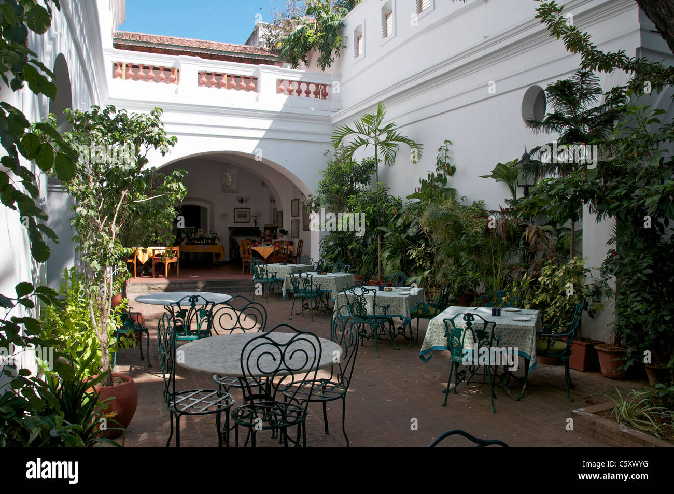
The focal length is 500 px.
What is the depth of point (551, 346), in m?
5.355
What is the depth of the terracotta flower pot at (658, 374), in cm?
519.5
